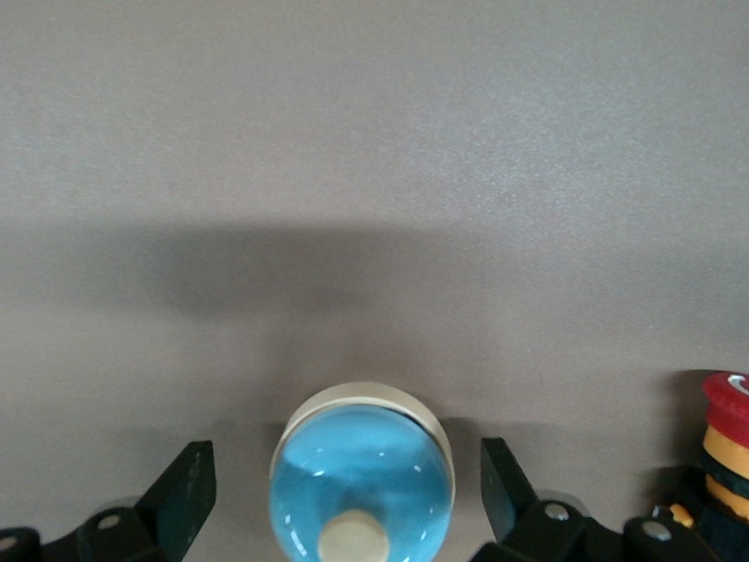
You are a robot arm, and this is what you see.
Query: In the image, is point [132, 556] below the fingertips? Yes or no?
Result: yes
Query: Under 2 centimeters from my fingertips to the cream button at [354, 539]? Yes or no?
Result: no
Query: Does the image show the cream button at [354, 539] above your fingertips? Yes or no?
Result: no
